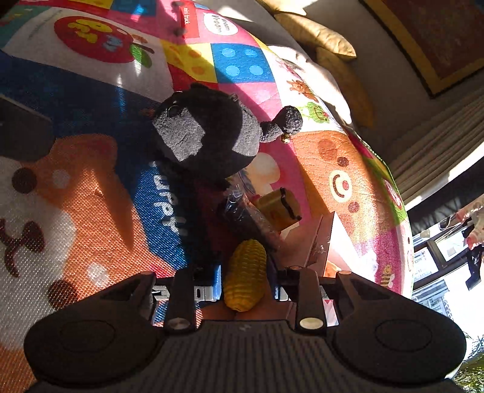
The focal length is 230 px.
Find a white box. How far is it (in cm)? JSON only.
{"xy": [320, 238], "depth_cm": 20.5}
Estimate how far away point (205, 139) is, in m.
0.151
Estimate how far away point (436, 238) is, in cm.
222.8
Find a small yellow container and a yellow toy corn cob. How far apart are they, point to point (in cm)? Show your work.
Small yellow container: pixel (278, 206), depth ≈ 22.4 cm
Yellow toy corn cob: pixel (245, 272), depth ≈ 15.4 cm
Difference in the image plane ≈ 5.7 cm
Depth difference = 22.4 - 15.4 = 7.0 cm
Distance = sqrt(difference in the image plane^2 + depth difference^2) = sqrt(5.7^2 + 7.0^2) = 9.0 cm
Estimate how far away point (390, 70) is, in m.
0.834
